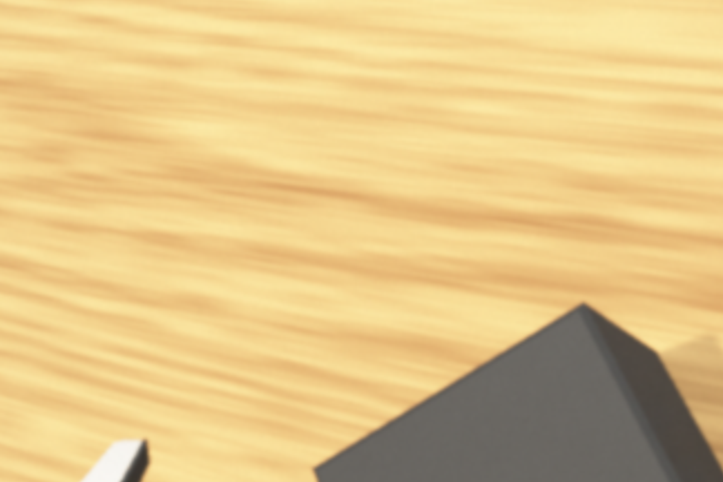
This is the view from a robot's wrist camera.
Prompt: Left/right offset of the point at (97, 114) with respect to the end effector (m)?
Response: 0.110 m to the left to line up with the point at (97, 114).

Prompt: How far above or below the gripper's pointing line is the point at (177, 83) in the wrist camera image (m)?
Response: A correction of 0.011 m up.

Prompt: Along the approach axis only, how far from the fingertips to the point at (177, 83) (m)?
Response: Still 0.125 m.

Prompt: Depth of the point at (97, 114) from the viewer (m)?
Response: Its depth is about 0.276 m.

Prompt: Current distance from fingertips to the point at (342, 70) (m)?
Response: 0.121 m.

